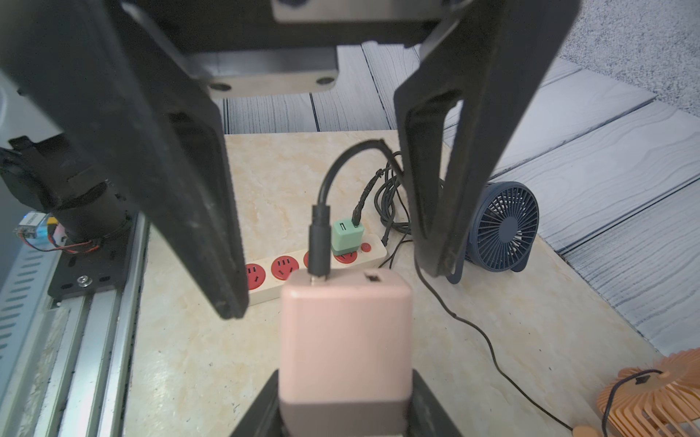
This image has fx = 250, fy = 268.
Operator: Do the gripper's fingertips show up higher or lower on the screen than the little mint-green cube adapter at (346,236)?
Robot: Lower.
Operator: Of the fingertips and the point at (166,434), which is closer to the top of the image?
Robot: The fingertips.
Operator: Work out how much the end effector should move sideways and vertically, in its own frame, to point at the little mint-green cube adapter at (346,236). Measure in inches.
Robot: left by 0.1 and down by 2.5
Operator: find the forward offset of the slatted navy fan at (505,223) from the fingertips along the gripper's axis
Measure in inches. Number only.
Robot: 10.1
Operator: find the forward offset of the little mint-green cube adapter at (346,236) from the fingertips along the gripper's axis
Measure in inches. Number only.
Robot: 9.2
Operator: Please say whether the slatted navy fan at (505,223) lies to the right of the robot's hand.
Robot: Yes.
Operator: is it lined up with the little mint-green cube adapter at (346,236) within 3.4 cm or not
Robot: No.
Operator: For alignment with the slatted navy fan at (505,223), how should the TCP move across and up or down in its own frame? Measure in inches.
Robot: right by 8.8 and down by 2.2
